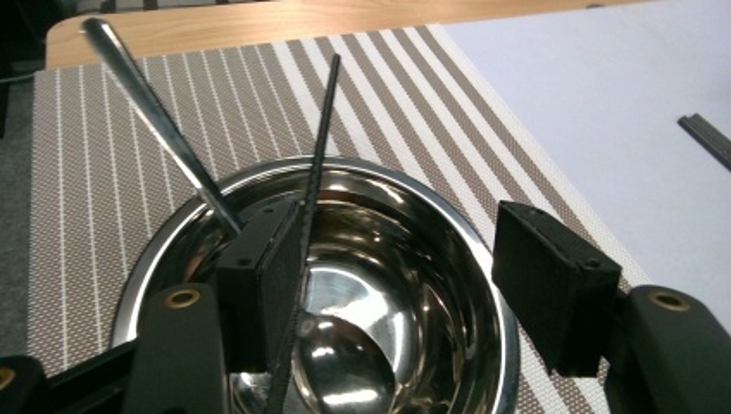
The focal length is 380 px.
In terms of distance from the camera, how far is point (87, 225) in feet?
0.621

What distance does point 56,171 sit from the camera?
203mm

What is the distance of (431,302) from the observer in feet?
0.550

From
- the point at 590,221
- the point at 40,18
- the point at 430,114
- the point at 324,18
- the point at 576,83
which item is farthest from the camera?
the point at 40,18

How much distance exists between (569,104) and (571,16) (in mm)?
143

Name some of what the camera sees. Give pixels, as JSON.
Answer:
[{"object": "single black chopstick", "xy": [312, 199]}]

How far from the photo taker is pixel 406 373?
0.164 meters

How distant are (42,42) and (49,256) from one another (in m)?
1.345

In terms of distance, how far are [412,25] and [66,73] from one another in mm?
284

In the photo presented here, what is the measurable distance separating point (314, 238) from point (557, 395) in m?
0.137

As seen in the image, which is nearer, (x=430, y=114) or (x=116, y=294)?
(x=116, y=294)

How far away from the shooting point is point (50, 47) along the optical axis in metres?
0.276

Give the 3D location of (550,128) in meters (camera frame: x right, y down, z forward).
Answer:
(0.138, -0.059, 0.277)

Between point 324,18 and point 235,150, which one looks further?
point 324,18

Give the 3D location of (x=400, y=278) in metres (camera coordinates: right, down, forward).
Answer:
(0.017, 0.034, 0.178)

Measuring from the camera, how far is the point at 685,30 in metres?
0.392

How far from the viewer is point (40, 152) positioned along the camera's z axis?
208 mm

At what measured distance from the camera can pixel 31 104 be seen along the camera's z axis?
1.041 m
